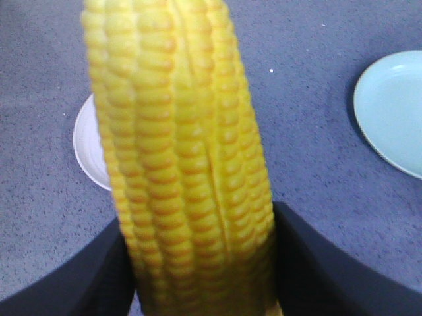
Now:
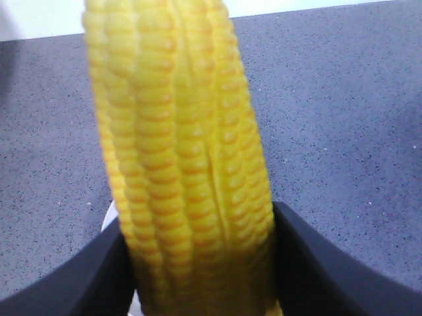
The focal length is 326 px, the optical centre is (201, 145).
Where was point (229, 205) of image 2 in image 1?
moved
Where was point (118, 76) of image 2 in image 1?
moved
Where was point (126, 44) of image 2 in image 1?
moved
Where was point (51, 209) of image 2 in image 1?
[32, 120]
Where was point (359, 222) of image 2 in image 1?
[289, 109]
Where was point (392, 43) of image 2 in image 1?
out of view
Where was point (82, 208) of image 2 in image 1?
[58, 117]
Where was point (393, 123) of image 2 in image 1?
[321, 36]
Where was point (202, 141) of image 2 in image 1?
moved
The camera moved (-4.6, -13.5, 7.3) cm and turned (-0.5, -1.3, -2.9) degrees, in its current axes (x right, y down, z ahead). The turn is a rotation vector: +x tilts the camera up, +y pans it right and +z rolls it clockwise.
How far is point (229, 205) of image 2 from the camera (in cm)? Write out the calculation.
Match in image 1: it moved, so can't triangulate
Depth ~ 9.0 cm
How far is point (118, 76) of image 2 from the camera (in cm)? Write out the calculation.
Match in image 1: it moved, so can't triangulate
Depth ~ 8.0 cm
